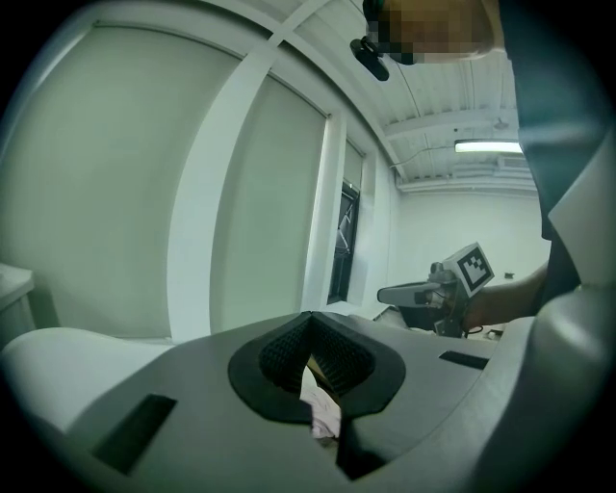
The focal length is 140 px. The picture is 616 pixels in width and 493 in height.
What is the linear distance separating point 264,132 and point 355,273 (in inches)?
82.26

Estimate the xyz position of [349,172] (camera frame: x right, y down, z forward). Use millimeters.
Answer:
(617, -1105, 2076)

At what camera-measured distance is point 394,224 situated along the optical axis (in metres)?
2.824

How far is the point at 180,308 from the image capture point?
52.5 cm

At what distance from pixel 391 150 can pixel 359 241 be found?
1749 millimetres

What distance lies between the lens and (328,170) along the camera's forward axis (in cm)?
134.6

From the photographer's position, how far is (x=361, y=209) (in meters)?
2.248

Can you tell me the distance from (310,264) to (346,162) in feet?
5.460

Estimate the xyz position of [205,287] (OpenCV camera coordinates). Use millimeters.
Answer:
(-516, 215, 614)

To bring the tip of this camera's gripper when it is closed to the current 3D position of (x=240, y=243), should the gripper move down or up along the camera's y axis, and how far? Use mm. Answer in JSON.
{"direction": "up", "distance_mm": 60}

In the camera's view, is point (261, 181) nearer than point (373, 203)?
Yes

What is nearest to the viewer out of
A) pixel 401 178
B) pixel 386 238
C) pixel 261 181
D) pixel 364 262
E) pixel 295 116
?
pixel 261 181

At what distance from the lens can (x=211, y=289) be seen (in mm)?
778

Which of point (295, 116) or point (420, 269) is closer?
point (295, 116)

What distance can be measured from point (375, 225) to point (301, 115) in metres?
1.803

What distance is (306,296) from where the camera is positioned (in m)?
1.320

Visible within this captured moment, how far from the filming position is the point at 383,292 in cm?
21.6

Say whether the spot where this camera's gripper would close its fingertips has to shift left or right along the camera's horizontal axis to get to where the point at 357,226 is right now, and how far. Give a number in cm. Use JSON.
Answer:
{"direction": "right", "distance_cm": 75.5}

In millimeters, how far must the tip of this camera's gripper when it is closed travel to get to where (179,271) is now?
738

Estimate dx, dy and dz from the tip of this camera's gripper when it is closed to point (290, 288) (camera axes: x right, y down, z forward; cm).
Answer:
(-17.9, 33.1, 111.4)

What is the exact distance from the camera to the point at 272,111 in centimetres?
93.8

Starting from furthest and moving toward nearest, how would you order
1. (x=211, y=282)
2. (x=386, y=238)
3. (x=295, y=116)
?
(x=386, y=238) > (x=295, y=116) > (x=211, y=282)

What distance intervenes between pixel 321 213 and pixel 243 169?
76.1 cm

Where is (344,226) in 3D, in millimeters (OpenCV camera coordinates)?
(536, -274, 2237)

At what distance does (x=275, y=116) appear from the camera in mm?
966

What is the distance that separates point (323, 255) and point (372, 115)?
2.101 metres

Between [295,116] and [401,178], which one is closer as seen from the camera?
[295,116]
